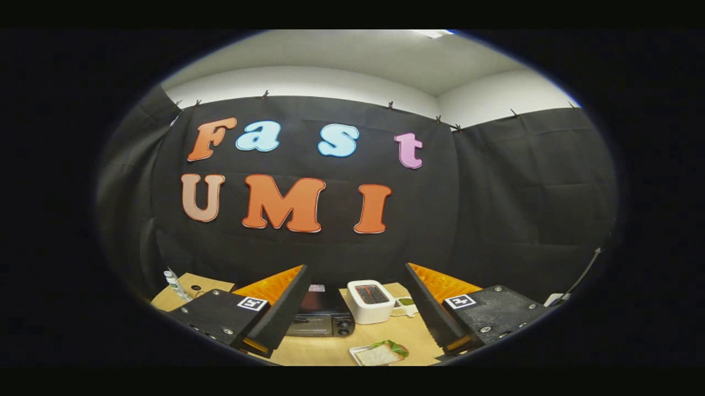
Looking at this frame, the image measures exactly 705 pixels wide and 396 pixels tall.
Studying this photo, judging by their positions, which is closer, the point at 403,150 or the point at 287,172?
the point at 287,172

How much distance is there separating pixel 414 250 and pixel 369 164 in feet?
1.703

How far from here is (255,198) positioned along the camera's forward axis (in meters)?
0.644

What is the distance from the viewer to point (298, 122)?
700mm

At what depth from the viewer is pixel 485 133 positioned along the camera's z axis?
781mm

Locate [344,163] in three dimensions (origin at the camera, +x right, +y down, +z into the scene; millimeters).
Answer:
(-55, -204, 750)

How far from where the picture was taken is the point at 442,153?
3.011ft

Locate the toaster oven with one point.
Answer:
(325, 314)

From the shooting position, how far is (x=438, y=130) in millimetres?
925

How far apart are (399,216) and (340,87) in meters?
1.692

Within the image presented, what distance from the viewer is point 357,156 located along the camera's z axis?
0.767 m

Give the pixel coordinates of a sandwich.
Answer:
[386, 351]

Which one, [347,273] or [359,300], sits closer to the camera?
[359,300]

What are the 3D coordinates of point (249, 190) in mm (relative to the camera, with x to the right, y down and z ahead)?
(-441, -69, 641)

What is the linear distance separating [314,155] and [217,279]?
2.659 ft

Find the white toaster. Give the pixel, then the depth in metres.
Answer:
(370, 300), 0.484 metres

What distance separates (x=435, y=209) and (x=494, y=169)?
0.436m

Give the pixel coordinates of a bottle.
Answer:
(177, 286)

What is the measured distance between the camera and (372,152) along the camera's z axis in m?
0.788

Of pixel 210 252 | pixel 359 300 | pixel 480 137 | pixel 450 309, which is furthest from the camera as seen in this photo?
pixel 480 137

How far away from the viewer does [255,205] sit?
0.643 metres
